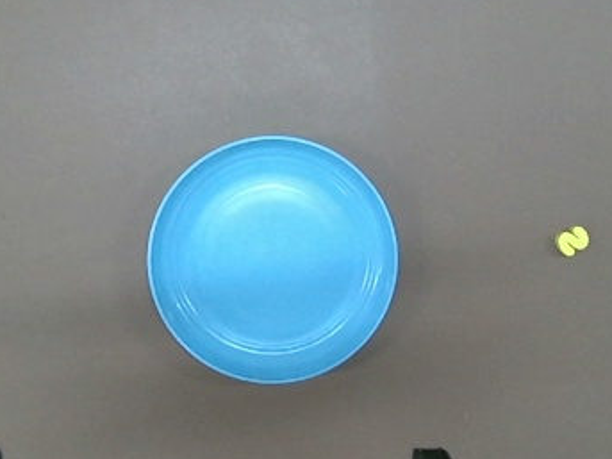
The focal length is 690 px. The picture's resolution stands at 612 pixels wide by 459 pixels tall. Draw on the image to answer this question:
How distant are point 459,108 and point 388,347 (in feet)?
0.67

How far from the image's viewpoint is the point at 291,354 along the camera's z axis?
0.57m

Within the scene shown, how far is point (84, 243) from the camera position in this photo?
21.97 inches

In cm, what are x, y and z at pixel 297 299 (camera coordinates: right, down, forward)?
(-0.8, 5.7, 57.0)

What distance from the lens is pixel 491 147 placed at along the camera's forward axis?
574mm

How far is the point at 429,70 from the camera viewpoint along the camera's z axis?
563 mm

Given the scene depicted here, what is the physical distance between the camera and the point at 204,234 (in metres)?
0.56

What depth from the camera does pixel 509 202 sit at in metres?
0.58

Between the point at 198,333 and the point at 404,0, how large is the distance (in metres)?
0.31

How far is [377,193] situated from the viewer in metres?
0.54

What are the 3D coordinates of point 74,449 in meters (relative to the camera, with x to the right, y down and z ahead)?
(-0.196, 0.186, 0.577)

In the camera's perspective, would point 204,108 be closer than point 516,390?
Yes

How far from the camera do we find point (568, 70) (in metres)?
0.57

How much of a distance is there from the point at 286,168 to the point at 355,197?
6.0cm

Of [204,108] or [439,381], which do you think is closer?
[204,108]

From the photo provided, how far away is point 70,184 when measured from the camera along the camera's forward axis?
552 mm

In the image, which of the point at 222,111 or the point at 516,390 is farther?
the point at 516,390

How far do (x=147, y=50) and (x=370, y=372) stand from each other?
1.055 ft

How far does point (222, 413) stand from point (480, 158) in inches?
11.84

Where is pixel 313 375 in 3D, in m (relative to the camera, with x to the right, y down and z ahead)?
(0.005, 0.116, 0.557)

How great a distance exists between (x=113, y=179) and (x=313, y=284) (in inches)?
7.26
